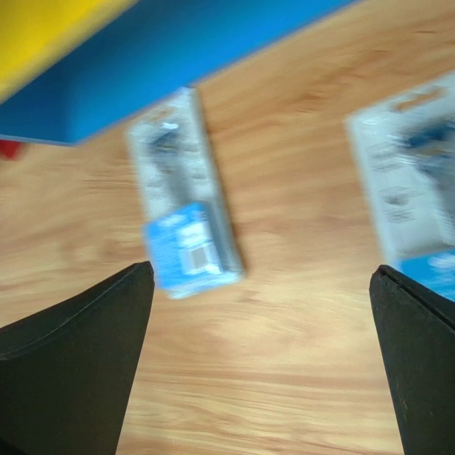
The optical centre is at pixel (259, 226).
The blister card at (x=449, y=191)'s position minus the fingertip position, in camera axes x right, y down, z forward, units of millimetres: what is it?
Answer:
(132, -41, 132)
